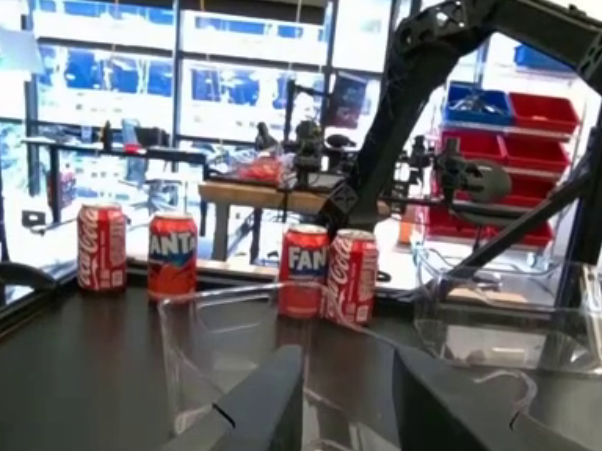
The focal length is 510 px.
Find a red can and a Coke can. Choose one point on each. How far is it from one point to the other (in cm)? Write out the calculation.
Red can: pixel (101, 216), depth ~ 69.2 cm
Coke can: pixel (351, 277), depth ~ 67.5 cm
Offset in the image plane ~ 35.0 cm
Depth offset = 69.2 - 67.5 = 1.7 cm
Straight-line distance = sqrt(offset in the image plane**2 + depth offset**2) = sqrt(35.0**2 + 1.7**2) = 35.0 cm
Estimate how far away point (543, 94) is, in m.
3.51
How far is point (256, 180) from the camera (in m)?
2.18
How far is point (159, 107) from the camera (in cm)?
433.6
